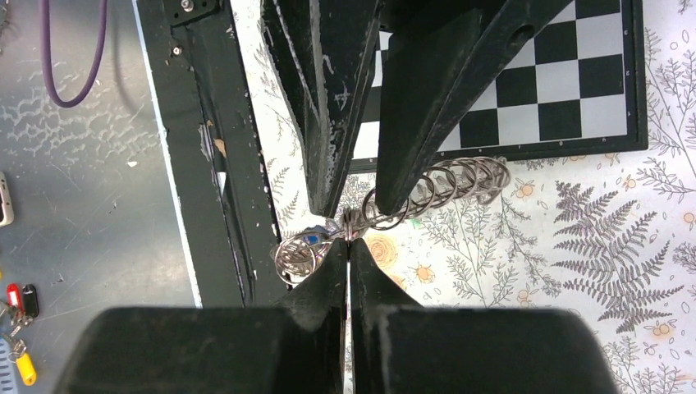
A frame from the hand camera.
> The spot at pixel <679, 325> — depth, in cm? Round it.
Estimated at 33 cm.
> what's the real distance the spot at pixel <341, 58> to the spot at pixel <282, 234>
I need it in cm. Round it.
I get 33 cm.
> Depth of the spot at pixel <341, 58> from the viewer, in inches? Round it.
Estimated at 4 in.
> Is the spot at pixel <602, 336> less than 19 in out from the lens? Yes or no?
yes
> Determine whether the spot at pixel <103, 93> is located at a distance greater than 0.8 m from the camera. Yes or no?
no
